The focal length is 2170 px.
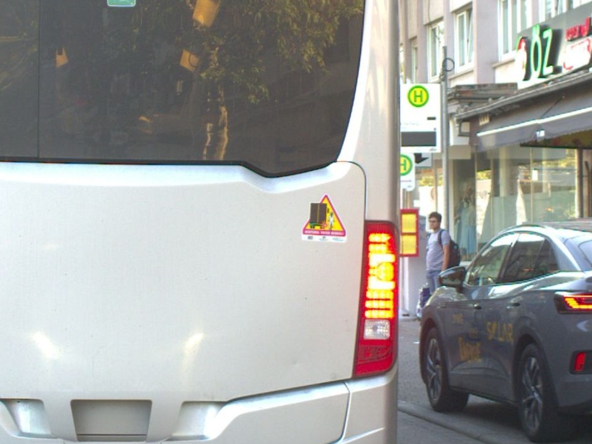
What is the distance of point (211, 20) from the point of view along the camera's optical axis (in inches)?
363

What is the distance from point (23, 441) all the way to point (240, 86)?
5.79ft

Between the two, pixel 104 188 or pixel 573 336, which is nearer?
pixel 104 188

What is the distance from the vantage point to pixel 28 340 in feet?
30.0

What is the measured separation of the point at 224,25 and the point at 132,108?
525 millimetres

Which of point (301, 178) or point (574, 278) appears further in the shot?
point (574, 278)

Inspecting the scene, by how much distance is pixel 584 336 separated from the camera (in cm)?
1517

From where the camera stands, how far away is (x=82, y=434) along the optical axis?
9139mm

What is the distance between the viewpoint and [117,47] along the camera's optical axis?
30.1 feet

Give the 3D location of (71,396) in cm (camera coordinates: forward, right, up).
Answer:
(917, -95, -74)

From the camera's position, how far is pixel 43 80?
912 centimetres

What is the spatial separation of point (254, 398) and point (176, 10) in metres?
1.67

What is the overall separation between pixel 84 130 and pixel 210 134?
53 cm

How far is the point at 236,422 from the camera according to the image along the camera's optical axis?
9196mm

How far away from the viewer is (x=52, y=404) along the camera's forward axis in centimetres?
915

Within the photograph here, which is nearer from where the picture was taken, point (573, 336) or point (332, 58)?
point (332, 58)

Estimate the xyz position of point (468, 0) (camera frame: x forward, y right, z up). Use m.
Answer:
(47.24, 3.71, 4.75)

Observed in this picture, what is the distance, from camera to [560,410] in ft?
50.4

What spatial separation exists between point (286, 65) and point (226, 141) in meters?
0.41

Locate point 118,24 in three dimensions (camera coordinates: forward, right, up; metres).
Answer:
(9.19, -0.75, 0.83)

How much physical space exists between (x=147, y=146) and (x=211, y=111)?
1.02ft
